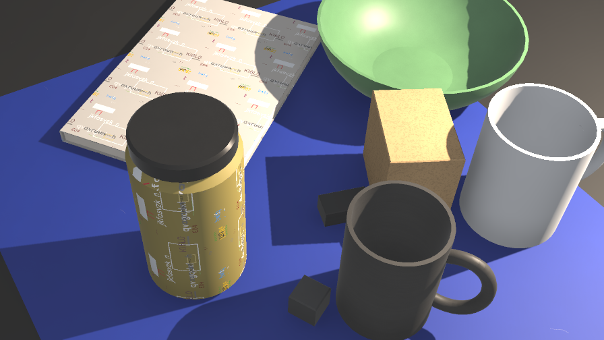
The photo places the spot at (x=350, y=61) at a depth of 692 millimetres.
The photo places the box at (x=413, y=141) at a depth of 532 millimetres.
The photo places the mug at (x=521, y=180) at a depth of 508 millimetres.
The photo places the bowl at (x=424, y=45) at a depth of 726 millimetres.
The photo places the jar at (x=189, y=192) at a depth of 425 millimetres.
The photo places the spot at (x=375, y=144) at a depth of 565 millimetres.
The camera sees the spot at (x=418, y=211) at a depth of 491 millimetres.
